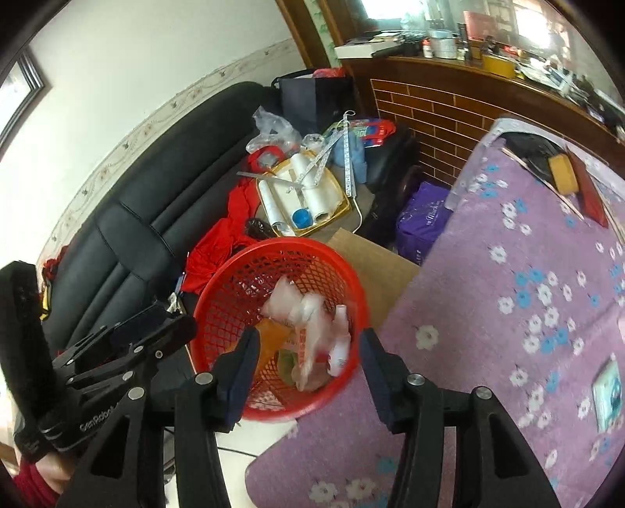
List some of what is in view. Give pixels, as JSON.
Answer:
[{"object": "small card", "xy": [608, 395]}, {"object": "red mesh basket", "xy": [234, 285]}, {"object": "crumpled white plastic bag", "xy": [301, 309]}, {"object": "purple flowered table", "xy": [527, 293]}, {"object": "white bottle", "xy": [339, 344]}]

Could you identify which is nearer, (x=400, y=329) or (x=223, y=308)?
(x=400, y=329)

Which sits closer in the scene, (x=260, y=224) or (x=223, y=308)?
(x=223, y=308)

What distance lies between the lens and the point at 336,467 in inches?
6.55

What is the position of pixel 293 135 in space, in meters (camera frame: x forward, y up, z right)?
(0.822, 0.517, -0.057)

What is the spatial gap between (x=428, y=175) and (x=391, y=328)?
958 millimetres

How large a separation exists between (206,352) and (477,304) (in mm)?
311

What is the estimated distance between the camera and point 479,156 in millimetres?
352

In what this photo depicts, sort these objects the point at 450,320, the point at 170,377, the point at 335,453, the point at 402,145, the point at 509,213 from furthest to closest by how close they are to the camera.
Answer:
the point at 402,145, the point at 170,377, the point at 509,213, the point at 450,320, the point at 335,453

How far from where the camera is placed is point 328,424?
0.19 metres

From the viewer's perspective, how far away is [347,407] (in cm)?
19.8

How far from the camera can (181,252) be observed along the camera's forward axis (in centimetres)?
89.4

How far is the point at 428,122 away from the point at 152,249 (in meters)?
1.20

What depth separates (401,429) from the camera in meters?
0.06

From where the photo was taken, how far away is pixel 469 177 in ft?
1.38

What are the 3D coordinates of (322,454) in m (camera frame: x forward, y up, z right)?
(0.178, -0.175, 0.013)

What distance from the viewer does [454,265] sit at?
0.769ft

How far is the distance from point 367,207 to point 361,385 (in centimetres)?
58.7
